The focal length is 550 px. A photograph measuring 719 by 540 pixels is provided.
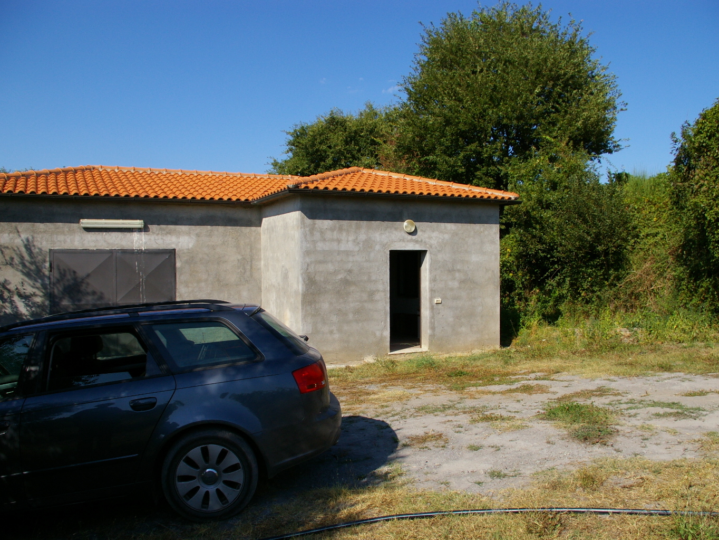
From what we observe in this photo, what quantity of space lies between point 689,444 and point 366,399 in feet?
13.3

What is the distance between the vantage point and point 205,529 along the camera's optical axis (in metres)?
3.84

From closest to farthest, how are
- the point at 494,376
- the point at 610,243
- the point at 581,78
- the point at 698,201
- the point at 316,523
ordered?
the point at 316,523 < the point at 494,376 < the point at 698,201 < the point at 610,243 < the point at 581,78

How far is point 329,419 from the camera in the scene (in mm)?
4477

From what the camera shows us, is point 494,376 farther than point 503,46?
No

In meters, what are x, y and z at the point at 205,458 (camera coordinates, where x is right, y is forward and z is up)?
(-1.12, 4.00, -1.38)

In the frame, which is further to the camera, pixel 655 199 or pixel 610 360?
pixel 655 199

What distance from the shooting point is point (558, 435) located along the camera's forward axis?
5723 millimetres

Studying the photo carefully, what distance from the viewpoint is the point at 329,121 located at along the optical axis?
32193 mm

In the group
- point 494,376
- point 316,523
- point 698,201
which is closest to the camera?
point 316,523

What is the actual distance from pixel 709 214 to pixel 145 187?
13091mm

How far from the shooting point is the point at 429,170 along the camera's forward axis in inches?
959

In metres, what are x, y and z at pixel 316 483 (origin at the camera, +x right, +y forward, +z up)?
(-0.37, 4.72, -1.83)

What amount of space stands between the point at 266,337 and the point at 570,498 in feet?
8.52

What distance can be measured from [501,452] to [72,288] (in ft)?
32.7

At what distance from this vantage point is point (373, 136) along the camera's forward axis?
31034 mm

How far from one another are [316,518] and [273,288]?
897cm

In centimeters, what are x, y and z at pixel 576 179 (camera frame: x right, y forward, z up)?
(655, 1674, 274)

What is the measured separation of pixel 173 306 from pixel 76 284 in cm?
827

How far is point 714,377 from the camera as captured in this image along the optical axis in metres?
8.74

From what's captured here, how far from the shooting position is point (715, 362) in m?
9.92

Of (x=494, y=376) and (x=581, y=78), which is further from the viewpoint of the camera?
(x=581, y=78)

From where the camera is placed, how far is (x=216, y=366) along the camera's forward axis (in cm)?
419
